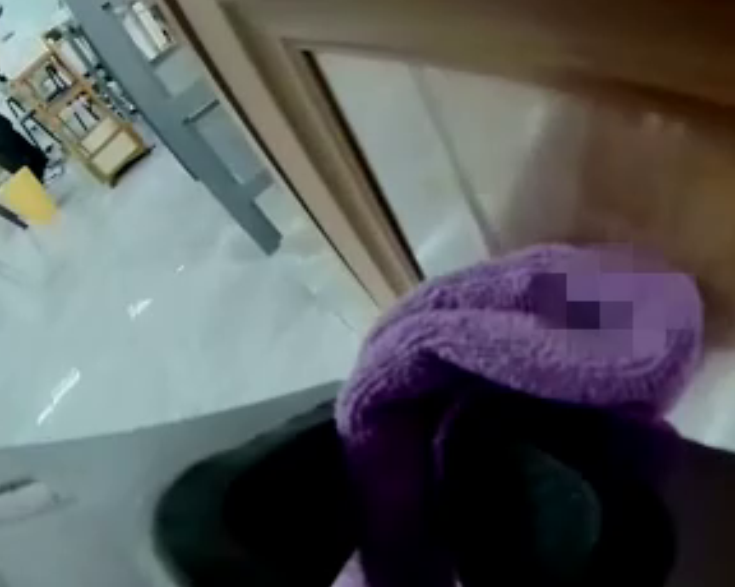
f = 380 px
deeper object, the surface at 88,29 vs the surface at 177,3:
The surface at 88,29.
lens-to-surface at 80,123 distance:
79.1 inches.
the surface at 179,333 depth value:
40.0 inches.
